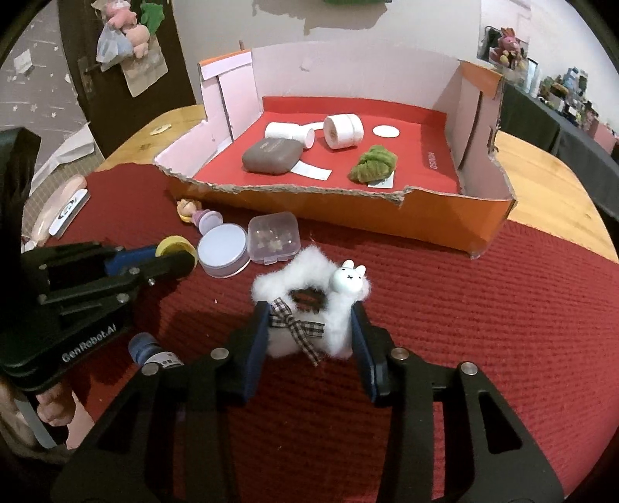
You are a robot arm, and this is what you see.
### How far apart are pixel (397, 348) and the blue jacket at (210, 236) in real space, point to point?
I can't find the blue jacket in this picture.

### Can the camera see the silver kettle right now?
Nope.

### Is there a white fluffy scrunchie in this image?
Yep.

